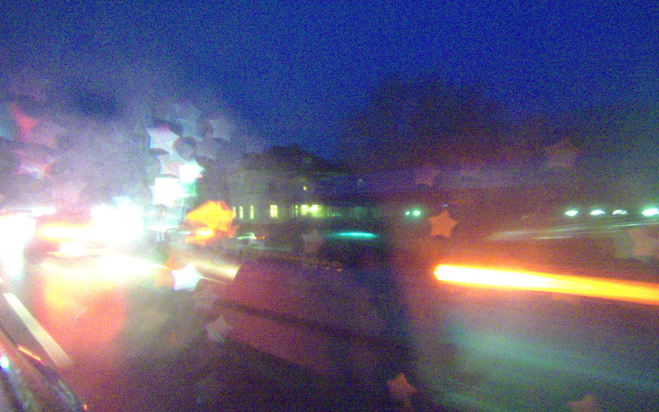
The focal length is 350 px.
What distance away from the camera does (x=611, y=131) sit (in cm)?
166

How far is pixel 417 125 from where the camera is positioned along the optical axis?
223cm

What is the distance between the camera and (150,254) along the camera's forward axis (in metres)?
12.5

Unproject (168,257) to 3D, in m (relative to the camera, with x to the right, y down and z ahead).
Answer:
(-5.42, 1.68, 11.63)

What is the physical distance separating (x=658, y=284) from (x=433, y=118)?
1.30 m

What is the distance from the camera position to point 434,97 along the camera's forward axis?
2.03m

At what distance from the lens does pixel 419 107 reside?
82.4 inches

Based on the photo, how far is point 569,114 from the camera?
5.77ft

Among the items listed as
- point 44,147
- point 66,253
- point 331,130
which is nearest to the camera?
point 331,130

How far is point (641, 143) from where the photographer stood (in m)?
1.62

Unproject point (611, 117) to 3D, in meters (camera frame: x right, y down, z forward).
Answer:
(1.34, -0.41, 1.66)

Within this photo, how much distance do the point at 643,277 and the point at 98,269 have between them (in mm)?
10642

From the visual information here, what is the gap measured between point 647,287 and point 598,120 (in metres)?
0.74

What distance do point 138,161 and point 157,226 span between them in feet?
142

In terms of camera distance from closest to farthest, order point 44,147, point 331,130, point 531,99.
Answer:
1. point 531,99
2. point 331,130
3. point 44,147

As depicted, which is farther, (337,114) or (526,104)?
(337,114)

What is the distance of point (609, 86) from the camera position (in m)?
1.57

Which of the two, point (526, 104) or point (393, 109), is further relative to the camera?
point (393, 109)

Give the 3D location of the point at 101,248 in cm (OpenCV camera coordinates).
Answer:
(-606, 110, 916)

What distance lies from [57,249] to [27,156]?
6.44 m

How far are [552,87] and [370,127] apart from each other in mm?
1098

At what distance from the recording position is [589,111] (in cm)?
168

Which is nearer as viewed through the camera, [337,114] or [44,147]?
[337,114]
